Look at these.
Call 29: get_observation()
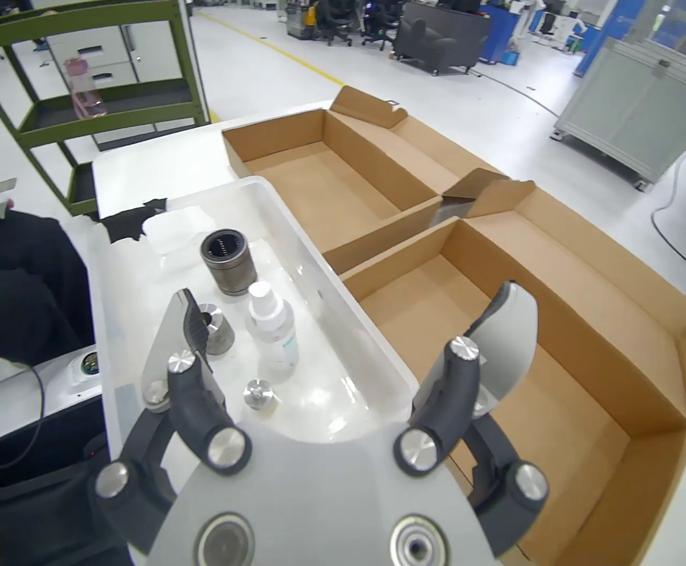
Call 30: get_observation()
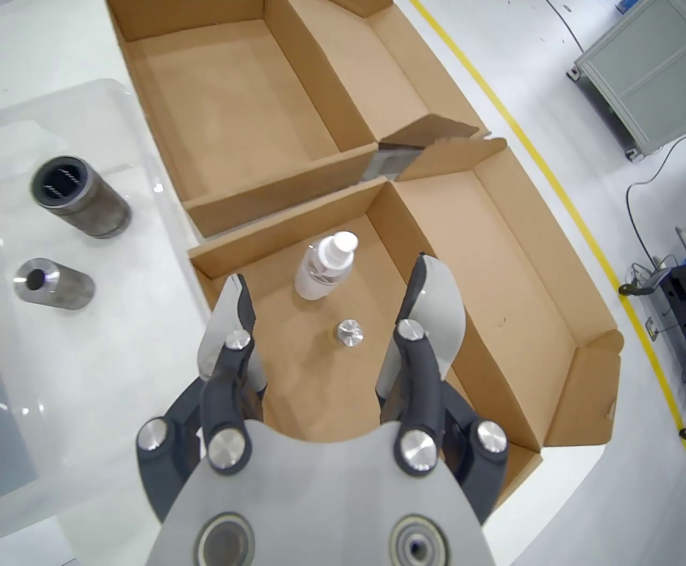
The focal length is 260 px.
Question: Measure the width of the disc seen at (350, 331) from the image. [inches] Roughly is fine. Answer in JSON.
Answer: {"answer_in": 1}

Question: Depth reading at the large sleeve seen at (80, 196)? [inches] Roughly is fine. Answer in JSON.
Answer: {"answer_in": 8}

